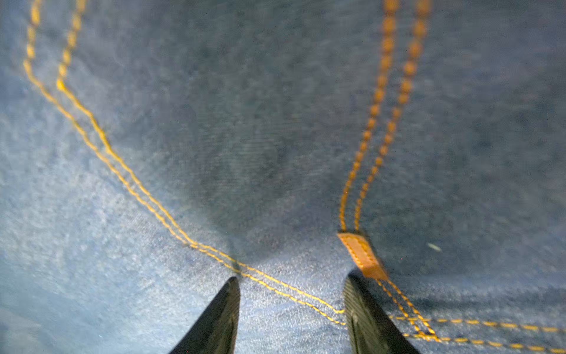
Pixel (156, 232) sits 92 mm from the camera.
Taking depth into account, pixel (393, 199) and pixel (444, 212) are 15 mm apart.
The camera sees pixel (444, 212) at a depth of 62 mm.
